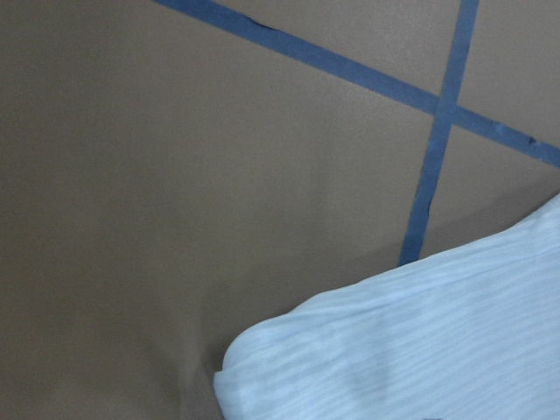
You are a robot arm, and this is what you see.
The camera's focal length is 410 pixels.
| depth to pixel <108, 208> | 15 cm |
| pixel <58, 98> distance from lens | 15 cm |
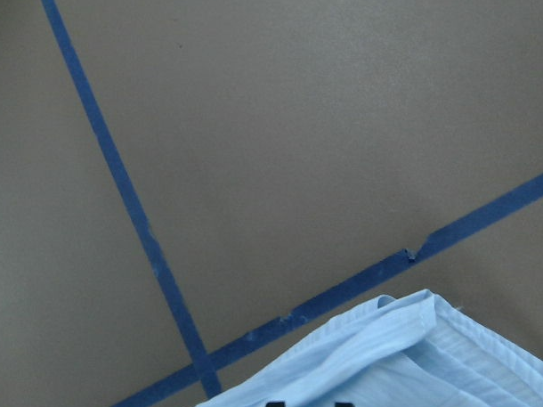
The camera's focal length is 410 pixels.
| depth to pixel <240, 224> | 23 cm |
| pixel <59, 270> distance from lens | 26 cm |
